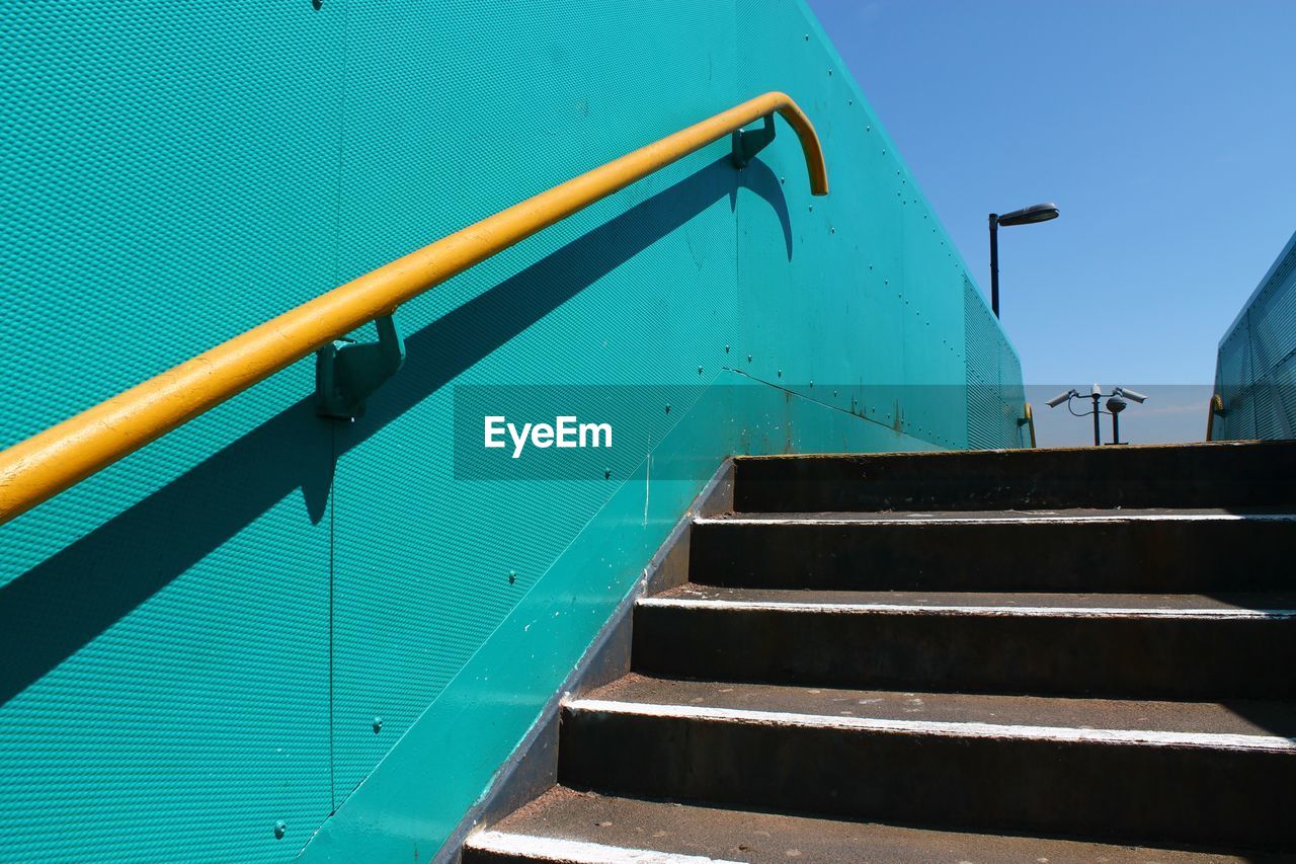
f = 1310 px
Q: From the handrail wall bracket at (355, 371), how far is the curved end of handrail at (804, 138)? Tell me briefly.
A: It comes to 4.6 ft.
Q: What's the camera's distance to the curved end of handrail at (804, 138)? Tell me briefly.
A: The camera is 8.2 ft from the curved end of handrail at (804, 138).
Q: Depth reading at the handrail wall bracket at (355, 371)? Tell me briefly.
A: About 4.3 ft.
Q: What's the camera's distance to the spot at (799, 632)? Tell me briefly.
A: I'd say 5.7 ft.
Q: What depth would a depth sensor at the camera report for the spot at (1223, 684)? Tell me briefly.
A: 5.1 ft, roughly.
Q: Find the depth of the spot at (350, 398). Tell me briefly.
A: Its depth is about 4.3 ft.
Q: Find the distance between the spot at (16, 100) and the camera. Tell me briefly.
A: Estimated at 3.5 ft.
